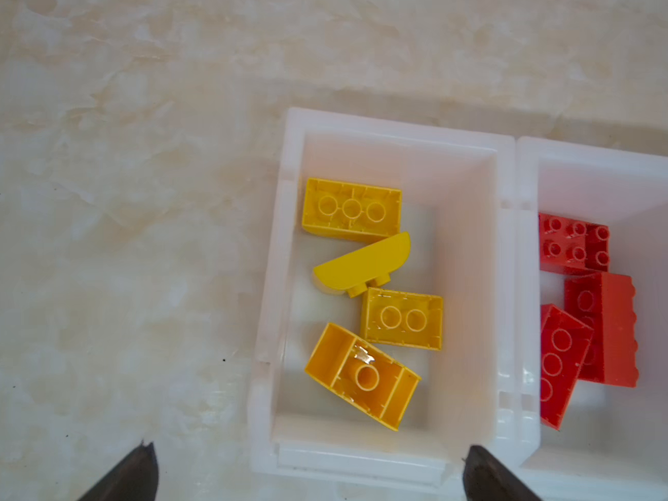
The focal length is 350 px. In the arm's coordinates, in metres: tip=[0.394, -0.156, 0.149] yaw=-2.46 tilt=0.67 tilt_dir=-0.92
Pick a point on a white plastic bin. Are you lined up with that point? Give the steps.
White plastic bin: pixel (452, 170)
Going straight down, the gripper lands at: (301, 392)
Error right in the picture ≈ 0.088 m
Error up in the picture ≈ 0.123 m
Picture right, in the arm's axes = (cos(yaw), sin(yaw)) = (cos(-2.46), sin(-2.46)) = (-0.777, -0.630)
Picture up, in the arm's axes = (-sin(yaw), cos(yaw)) = (0.630, -0.777)
Move = error right × picture right + error up × picture up = 0.088 × (-0.777, -0.630) + 0.123 × (0.630, -0.777) = (0.009, -0.151) m
Goal = tip + move = (0.394, -0.156) + (0.009, -0.151) = (0.403, -0.307) m
Length of the move = √(0.009² + (-0.151)²) = 0.151 m
Lined up (within 0.02 m)? 0.151 ≥ 0.02, so no
